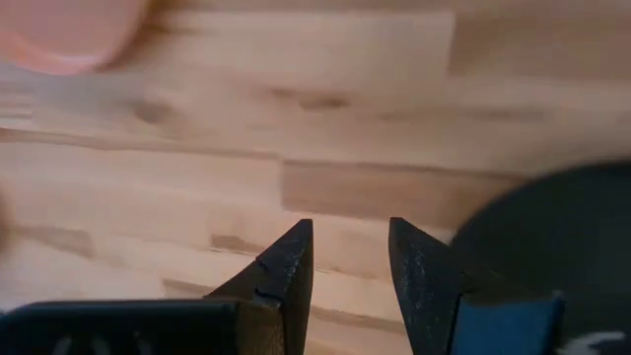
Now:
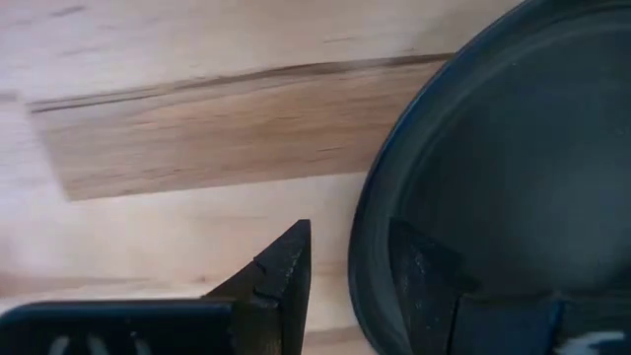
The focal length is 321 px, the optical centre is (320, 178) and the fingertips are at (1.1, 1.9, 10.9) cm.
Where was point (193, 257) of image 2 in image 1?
[335, 254]
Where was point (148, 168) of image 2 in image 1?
[323, 201]
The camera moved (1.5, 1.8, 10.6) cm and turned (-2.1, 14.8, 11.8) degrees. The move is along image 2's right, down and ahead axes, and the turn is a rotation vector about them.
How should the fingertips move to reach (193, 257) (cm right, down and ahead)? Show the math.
Same point in image 1: (335, 254)
Lens distortion: small
Without the rotation = (335, 254) rotated by (2.1, -14.8, -11.8) degrees = (266, 247)
Disparity in x = 266 - 193 = 73 px
Pixels from centre = 266 - 320 = -54 px
Depth = (focal length × move right - pixels from centre × move ahead) / disparity = (321 × 1.5 - (-54) × 10.6) / 73 = (481.5 - (-572.4)) / 73 = 1053.9 / 73 = 14.4 cm
Right of the camera = (x - centre x) × depth / focal length = (193 - 320) × 14.4 / 321 = -5.7 cm
Down from the camera = (y - centre y) × depth / focal length = (257 - 178) × 14.4 / 321 = 3.5 cm
From the fingertips = (right, down, depth) - fingertips = (-5.7, 3.5, 14.4) - (1.1, 1.9, 10.9) = (-6.8, 1.6, 3.5) cm
Would the fingertips close on that exact spot? no
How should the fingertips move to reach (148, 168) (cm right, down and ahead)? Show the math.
Same point in image 1: (323, 201)
Lens distortion: small
Without the rotation = (323, 201) rotated by (2.1, -14.8, -11.8) degrees = (243, 197)
Disparity in x = 243 - 148 = 95 px
Pixels from centre = 243 - 320 = -77 px
Depth = (focal length × move right - pixels from centre × move ahead) / disparity = (321 × 1.5 - (-77) × 10.6) / 95 = (481.5 - (-816.2)) / 95 = 1297.7 / 95 = 13.7 cm
Right of the camera = (x - centre x) × depth / focal length = (148 - 320) × 13.7 / 321 = -7.3 cm
Down from the camera = (y - centre y) × depth / focal length = (168 - 178) × 13.7 / 321 = -0.4 cm
From the fingertips = (right, down, depth) - fingertips = (-7.3, -0.4, 13.7) - (1.1, 1.9, 10.9) = (-8.4, -2.3, 2.8) cm
Would the fingertips close on that exact spot? no
